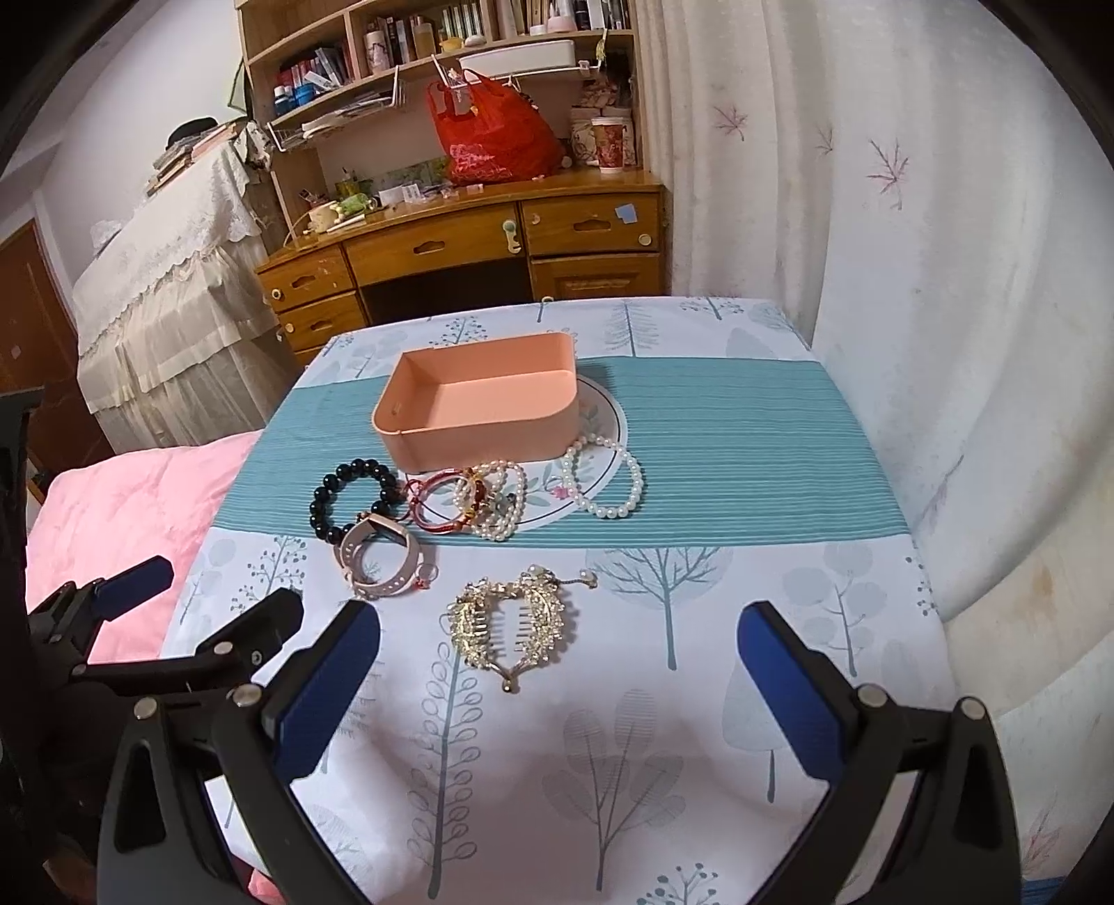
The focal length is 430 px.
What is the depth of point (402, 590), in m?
0.28
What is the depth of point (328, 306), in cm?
106.2
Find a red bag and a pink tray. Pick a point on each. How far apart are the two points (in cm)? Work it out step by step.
Red bag: pixel (500, 139), depth ≈ 83.2 cm
Pink tray: pixel (454, 406), depth ≈ 41.2 cm
Offset in the image plane ≈ 80.3 cm
Depth offset = 83.2 - 41.2 = 42.0 cm
Straight-line distance = √(offset in the image plane² + depth offset²) = √(80.3² + 42.0²) = 90.6 cm
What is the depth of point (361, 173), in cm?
116.0
